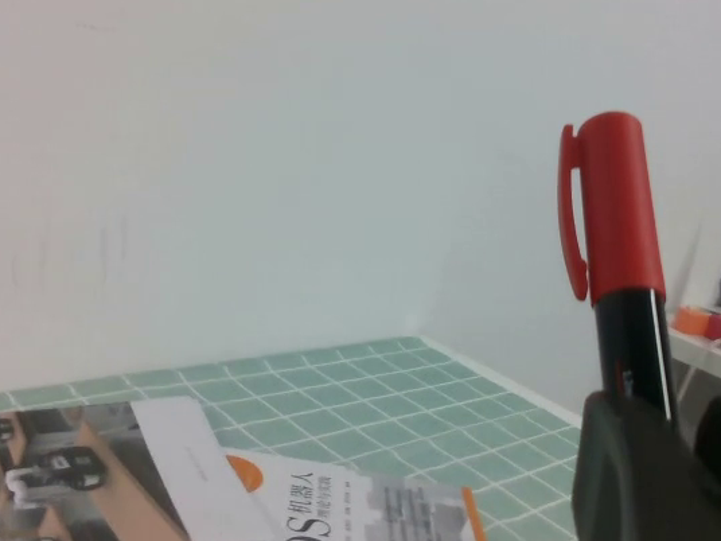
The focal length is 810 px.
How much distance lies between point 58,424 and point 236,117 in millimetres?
287

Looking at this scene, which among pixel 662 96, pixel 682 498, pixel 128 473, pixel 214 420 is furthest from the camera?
pixel 662 96

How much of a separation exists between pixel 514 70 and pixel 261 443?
486 millimetres

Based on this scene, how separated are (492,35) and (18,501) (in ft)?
2.02

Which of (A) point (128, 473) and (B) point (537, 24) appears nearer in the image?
(A) point (128, 473)

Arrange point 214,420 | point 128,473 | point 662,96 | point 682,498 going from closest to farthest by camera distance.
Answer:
point 682,498, point 128,473, point 214,420, point 662,96

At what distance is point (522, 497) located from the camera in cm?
62.9

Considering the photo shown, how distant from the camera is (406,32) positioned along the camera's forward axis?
0.77 metres

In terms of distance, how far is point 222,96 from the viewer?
2.220ft

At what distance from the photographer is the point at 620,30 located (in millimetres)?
952

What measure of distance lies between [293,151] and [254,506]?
34.3cm

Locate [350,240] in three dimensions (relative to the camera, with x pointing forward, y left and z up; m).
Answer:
(0.827, 0.010, 0.031)

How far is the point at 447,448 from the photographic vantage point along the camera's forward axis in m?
0.68

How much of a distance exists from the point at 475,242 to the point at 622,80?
271 millimetres

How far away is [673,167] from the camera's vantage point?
112.2 cm

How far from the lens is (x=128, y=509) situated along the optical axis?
0.48m

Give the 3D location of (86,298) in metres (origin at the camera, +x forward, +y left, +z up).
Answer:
(0.669, 0.224, -0.023)

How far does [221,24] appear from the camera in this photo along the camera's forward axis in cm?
65.4

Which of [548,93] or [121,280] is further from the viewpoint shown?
[548,93]

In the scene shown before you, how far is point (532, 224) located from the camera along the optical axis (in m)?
1.00

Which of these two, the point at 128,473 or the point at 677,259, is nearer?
the point at 128,473

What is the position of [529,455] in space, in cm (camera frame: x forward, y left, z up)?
(70.3, -14.5, -16.0)

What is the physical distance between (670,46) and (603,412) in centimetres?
102.1
